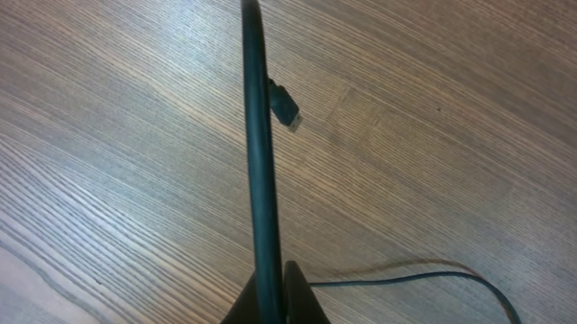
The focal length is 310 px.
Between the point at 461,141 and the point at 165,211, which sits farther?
the point at 165,211

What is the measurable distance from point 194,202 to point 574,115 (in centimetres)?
34.9

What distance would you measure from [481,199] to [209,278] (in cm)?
27.1

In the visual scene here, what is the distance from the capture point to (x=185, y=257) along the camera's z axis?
0.313 meters

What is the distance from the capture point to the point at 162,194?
1.007ft

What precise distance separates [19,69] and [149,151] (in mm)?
155

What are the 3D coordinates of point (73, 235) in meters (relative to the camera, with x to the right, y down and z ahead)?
(-0.227, 0.078, 0.320)

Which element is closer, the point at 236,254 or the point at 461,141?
the point at 461,141

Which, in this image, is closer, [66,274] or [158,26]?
[158,26]

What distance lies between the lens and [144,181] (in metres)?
0.307

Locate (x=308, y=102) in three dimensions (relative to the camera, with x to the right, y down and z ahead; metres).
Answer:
(0.018, -0.054, 0.285)

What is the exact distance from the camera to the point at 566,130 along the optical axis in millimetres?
272

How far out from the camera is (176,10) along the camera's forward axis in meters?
0.284

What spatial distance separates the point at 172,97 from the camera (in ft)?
0.965

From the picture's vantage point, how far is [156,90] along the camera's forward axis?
0.295 metres

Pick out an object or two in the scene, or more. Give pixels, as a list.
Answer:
- plug [285, 102]

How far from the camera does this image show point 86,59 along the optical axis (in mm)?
296

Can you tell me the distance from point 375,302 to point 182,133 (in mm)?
250
